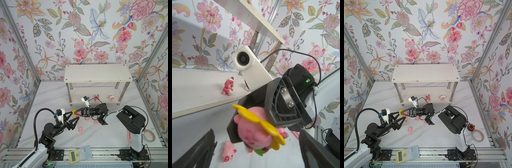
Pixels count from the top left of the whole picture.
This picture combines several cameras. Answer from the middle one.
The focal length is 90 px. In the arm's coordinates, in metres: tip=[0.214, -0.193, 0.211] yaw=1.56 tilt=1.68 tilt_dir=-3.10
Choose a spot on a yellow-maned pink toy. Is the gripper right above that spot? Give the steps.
Yellow-maned pink toy: pixel (254, 131)
Where the gripper would land: (256, 136)
Offset right in the picture ≈ -0.011 m
Offset up in the picture ≈ -0.014 m (measured in the arm's xy plane; from this camera angle, the point appears above the landing spot)
Picture right, in the arm's axes = (cos(yaw), sin(yaw)) = (cos(1.56), sin(1.56)) = (0.011, 1.000)
Picture up, in the arm's axes = (-sin(yaw), cos(yaw)) = (-1.000, 0.011)
Move = offset right × picture right + offset up × picture up = -0.011 × (0.011, 1.000) + (-0.014) × (-1.000, 0.011) = (0.014, -0.011) m
Target = tip + move = (0.214, -0.193) + (0.014, -0.011) = (0.228, -0.204) m
Length of the move = √(0.014² + (-0.011)²) = 0.018 m
Lined up (within 0.02 m)? 0.018 < 0.02, so yes
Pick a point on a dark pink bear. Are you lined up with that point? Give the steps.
Dark pink bear: pixel (228, 87)
Where the gripper would land: (256, 136)
Offset right in the picture ≈ -0.069 m
Offset up in the picture ≈ 0.266 m
Picture right, in the arm's axes = (cos(yaw), sin(yaw)) = (cos(1.56), sin(1.56)) = (0.011, 1.000)
Picture up, in the arm's axes = (-sin(yaw), cos(yaw)) = (-1.000, 0.011)
Move = offset right × picture right + offset up × picture up = -0.069 × (0.011, 1.000) + 0.266 × (-1.000, 0.011) = (-0.267, -0.066) m
Target = tip + move = (0.214, -0.193) + (-0.267, -0.066) = (-0.053, -0.259) m
Length of the move = √((-0.267)² + (-0.066)²) = 0.275 m
Lined up (within 0.02 m)? 0.275 ≥ 0.02, so no
